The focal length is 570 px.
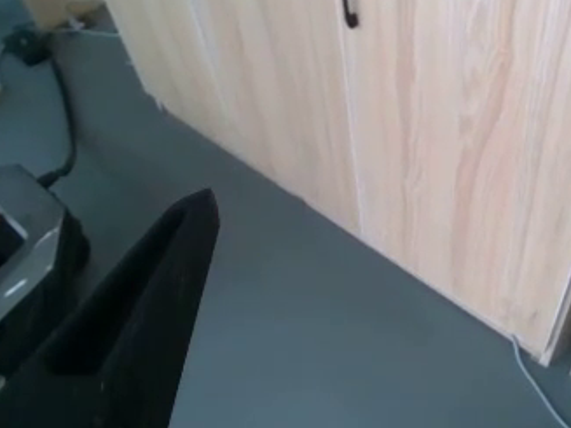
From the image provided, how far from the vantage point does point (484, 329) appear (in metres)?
0.986

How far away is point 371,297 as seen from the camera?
3.467 ft

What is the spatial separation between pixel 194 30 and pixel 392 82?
459 millimetres

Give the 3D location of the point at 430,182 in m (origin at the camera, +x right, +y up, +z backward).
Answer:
(0.218, 0.047, -0.831)

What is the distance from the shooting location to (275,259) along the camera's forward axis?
115.1cm

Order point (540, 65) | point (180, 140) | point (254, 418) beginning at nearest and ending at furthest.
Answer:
point (540, 65) → point (254, 418) → point (180, 140)

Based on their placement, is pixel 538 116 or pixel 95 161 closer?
pixel 538 116

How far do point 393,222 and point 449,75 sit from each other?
1.132 ft

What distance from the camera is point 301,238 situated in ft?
3.820

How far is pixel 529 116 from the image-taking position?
2.051ft

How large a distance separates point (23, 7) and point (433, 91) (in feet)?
5.108

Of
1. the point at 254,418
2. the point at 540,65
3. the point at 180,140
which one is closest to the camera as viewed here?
the point at 540,65

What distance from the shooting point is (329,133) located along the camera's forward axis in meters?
0.955

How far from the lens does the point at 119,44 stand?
1648 mm

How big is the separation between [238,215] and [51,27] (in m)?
0.916

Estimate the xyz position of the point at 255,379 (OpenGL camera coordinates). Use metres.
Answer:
(-0.044, -0.288, -1.017)

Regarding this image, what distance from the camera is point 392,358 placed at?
3.226ft

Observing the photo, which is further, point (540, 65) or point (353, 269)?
point (353, 269)

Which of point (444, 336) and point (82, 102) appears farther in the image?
point (82, 102)

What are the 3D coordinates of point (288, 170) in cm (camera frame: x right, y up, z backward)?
(1.6, 8.6, -114.5)

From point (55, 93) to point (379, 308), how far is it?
41.10 inches

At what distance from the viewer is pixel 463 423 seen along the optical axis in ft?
2.953

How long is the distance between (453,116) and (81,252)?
77.9cm
